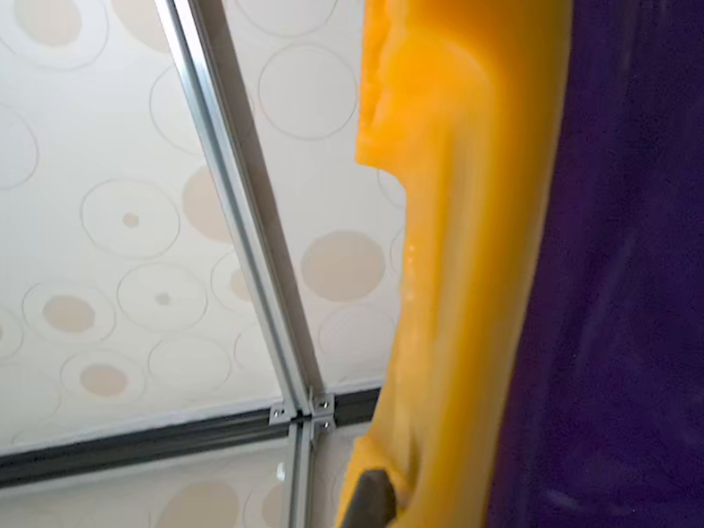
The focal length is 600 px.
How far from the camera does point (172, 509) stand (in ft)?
2.865

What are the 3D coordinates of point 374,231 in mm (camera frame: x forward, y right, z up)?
(743, 31, 40)

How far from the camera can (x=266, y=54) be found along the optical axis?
60.9 centimetres

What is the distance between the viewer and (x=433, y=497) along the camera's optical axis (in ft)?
0.228

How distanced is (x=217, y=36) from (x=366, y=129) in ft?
1.793

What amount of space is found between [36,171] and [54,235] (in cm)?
7.9

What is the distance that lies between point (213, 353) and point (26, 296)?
0.748ft

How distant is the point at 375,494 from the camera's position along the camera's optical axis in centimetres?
7.7

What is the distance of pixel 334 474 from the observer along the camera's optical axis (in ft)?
2.779

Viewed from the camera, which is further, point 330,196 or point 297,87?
point 330,196

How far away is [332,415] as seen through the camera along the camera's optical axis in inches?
34.95

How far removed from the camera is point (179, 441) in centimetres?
91.2

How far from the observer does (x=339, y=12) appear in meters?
0.582

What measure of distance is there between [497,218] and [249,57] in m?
0.584

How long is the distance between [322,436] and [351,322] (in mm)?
162

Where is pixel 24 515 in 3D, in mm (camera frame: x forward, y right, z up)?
(912, -418, -295)

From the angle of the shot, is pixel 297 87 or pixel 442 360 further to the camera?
pixel 297 87

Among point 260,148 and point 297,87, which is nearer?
point 297,87

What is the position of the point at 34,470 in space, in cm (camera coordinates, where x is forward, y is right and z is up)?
(93.4, -42.0, -24.9)

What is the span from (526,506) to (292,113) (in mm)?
612

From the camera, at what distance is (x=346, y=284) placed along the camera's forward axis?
2.594ft

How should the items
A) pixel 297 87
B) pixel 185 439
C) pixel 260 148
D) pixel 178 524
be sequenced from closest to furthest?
pixel 297 87 < pixel 260 148 < pixel 178 524 < pixel 185 439

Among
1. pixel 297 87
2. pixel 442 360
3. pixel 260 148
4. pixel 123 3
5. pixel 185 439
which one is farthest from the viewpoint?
pixel 185 439
